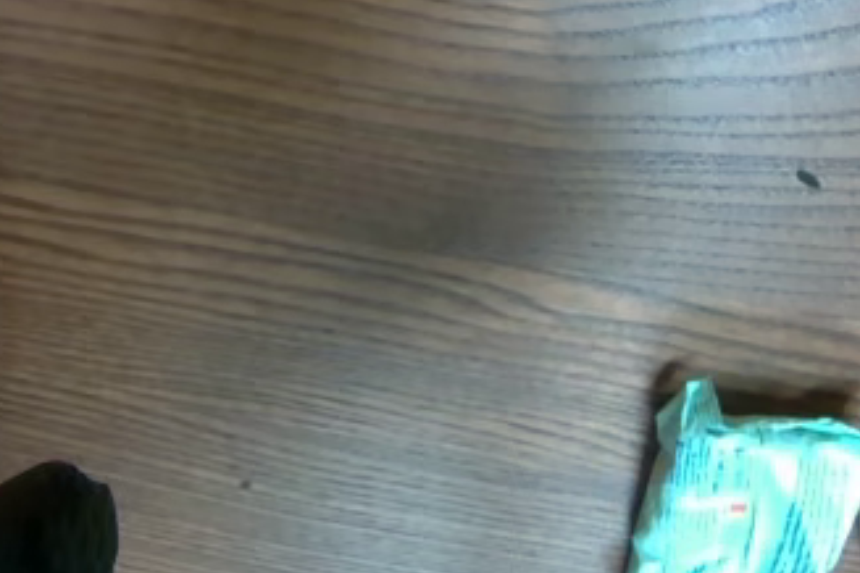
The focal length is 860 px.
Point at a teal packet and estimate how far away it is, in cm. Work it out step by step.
Location: (761, 479)
Edges: (637, 522), (835, 562)
Size in the image = sqrt((835 - 637)^2 + (562 - 522)^2) = 202 px
True size: about 6.4 cm
Depth = focal length * true size / size in the image = 860 * 6.4 / 202 = 27.2 cm
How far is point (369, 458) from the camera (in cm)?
30.0
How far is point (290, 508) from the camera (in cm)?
30.5
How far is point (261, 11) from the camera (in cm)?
26.4
